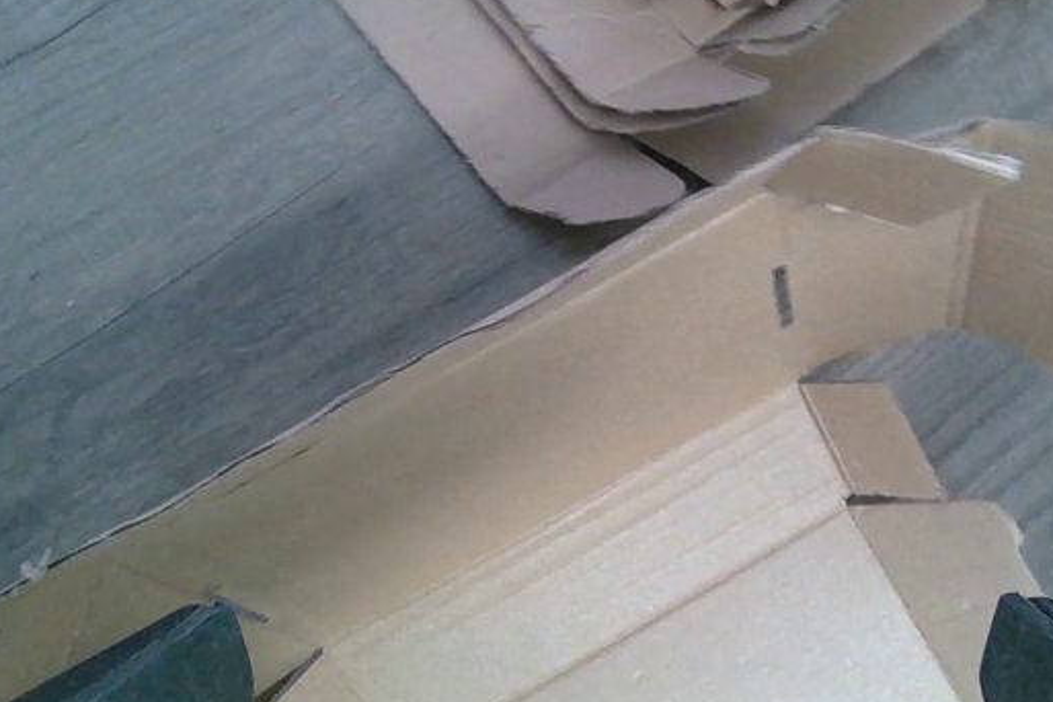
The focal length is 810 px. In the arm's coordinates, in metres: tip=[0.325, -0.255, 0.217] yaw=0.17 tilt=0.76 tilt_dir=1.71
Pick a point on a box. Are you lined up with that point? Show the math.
Box: pixel (647, 586)
Spot straight below the gripper: (602, 634)
Error right in the image ≈ 0.016 m
Error up in the image ≈ 0.017 m
Image right, in the arm's axes = (cos(yaw), sin(yaw)) = (cos(0.17), sin(0.17)) = (0.986, 0.169)
Image up, in the arm's axes = (-sin(yaw), cos(yaw)) = (-0.169, 0.986)
Move = error right × image right + error up × image up = 0.016 × (0.986, 0.169) + 0.017 × (-0.169, 0.986) = (0.013, 0.019) m
Goal = tip + move = (0.325, -0.255) + (0.013, 0.019) = (0.338, -0.236) m
Length of the move = √(0.013² + 0.019²) = 0.023 m
Lined up (within 0.02 m)? 0.023 ≥ 0.02, so no
